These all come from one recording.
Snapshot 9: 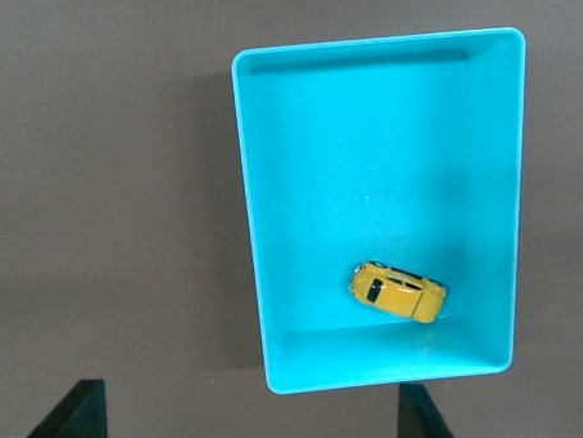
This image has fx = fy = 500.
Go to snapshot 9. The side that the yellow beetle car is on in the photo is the right.
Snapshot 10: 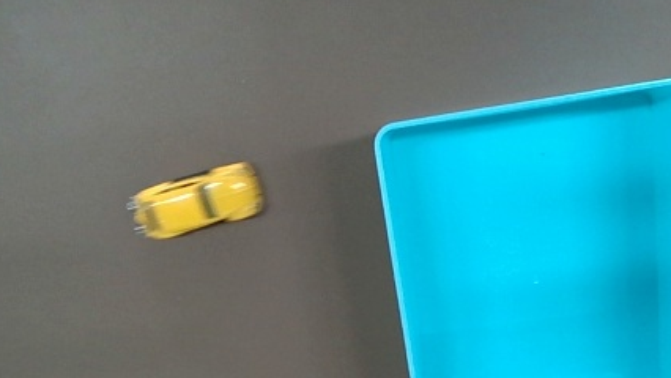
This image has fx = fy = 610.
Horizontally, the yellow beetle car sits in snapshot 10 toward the left.
